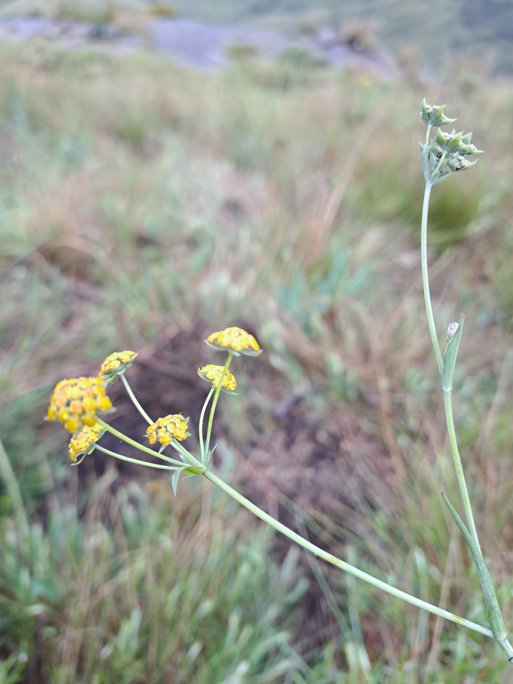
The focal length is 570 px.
Do you know how wide the yellow floret @ (78, 402) is in cm? 1.0 centimeters
How long is the green stem @ (345, 564) from one end to the other in cm? 5.5 centimeters
What size is the narrow green leaf @ (483, 579) along its longest edge in cm? 2.7 centimeters
Is the breadth of the small green bud cluster @ (444, 147) smaller than 2 centimeters? Yes
